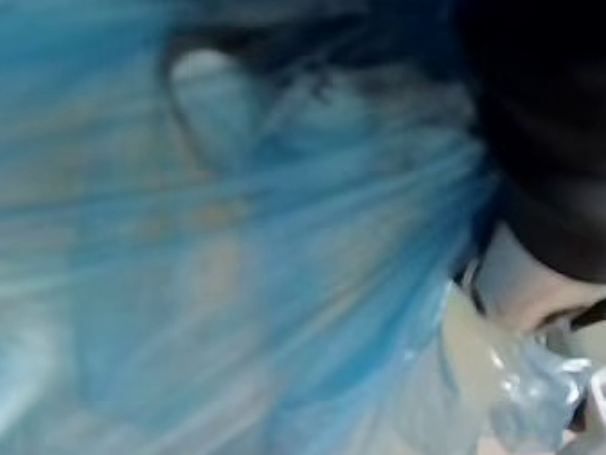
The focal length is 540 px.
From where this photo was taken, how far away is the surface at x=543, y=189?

5.9 cm

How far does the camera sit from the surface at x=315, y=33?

7.8 cm

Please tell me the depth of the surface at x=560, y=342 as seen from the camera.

9.5 cm

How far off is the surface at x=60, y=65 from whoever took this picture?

9.0 cm

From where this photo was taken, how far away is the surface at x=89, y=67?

8.9 cm

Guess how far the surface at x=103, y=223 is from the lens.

10.0 cm

